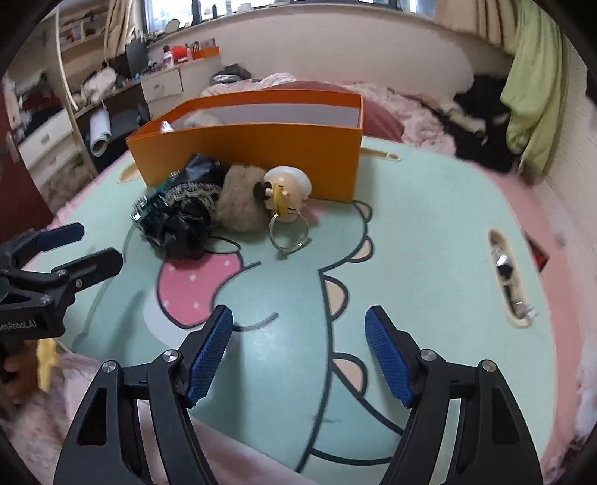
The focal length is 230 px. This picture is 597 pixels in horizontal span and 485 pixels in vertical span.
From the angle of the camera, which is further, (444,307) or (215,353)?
(444,307)

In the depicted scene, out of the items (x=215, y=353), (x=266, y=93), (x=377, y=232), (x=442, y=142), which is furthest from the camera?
(x=442, y=142)

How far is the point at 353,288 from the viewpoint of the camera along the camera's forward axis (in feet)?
0.48

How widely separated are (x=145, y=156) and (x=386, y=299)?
0.27 m

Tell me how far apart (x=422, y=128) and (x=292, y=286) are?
2.750 feet

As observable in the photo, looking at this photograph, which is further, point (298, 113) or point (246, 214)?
point (298, 113)

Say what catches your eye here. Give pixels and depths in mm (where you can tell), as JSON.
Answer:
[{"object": "cream keychain", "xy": [289, 183], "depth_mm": 155}, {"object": "black lace-trimmed scrunchie", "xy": [187, 216]}, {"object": "brown fur ball", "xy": [239, 203], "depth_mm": 160}, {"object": "open orange box", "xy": [254, 153], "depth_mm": 178}, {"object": "metal ring", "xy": [289, 231]}]

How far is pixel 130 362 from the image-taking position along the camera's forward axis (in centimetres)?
11.1

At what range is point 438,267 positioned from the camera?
0.497ft

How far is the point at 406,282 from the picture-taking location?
0.476 ft

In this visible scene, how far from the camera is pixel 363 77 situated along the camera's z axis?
1.04 m

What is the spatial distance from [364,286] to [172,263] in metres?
0.14

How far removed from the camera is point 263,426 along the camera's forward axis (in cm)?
9.3

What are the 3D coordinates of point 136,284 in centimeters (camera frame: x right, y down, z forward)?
(-12.8, 3.1, 15.1)

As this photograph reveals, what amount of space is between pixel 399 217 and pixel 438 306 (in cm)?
8.7

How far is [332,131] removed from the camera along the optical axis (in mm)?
149

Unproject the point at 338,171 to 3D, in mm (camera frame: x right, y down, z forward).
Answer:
(35, -60, 176)

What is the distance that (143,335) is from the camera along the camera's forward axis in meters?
0.12
